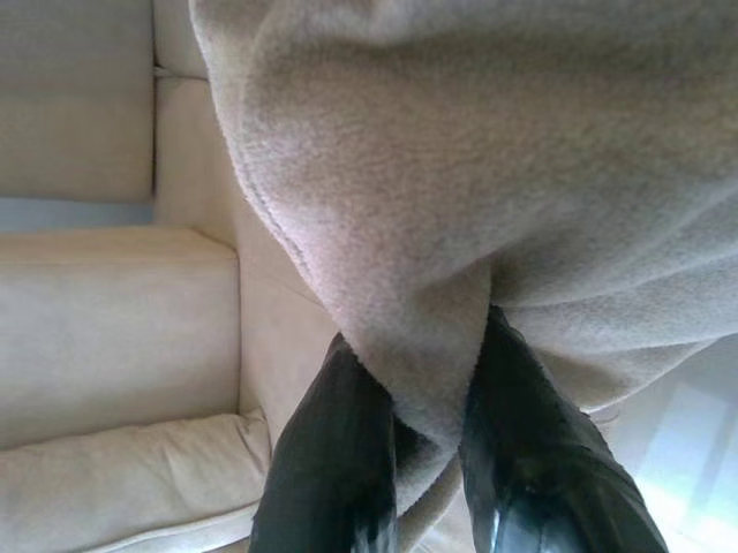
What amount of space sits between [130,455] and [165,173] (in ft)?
1.842

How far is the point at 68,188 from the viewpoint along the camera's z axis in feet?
3.085

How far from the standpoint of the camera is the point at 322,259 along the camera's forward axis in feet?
0.205

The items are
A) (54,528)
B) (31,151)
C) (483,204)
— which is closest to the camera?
(483,204)

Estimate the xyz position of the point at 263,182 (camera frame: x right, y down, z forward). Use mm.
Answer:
(-14, -13, 63)

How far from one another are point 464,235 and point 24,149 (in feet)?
3.554

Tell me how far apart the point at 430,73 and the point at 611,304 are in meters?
0.066

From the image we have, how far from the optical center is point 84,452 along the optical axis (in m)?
0.773

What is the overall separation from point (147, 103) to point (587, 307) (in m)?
1.053

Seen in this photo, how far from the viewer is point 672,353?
11.9 centimetres

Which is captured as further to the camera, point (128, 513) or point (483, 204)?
point (128, 513)

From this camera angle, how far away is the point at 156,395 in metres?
0.848

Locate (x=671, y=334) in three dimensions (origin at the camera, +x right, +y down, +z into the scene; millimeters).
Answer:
(67, 12, 105)

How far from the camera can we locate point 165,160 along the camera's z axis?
0.987m

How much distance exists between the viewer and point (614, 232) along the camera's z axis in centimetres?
6.2

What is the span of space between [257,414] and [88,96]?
686mm

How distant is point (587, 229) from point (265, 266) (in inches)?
30.58

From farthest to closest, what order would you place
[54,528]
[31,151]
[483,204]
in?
[31,151] → [54,528] → [483,204]

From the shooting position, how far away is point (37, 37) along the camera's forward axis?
0.835 metres

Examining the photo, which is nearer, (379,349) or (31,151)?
(379,349)

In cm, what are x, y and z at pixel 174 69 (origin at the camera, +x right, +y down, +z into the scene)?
(-37.8, -40.1, 89.5)

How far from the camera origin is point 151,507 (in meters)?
0.784

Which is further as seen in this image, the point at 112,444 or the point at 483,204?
the point at 112,444
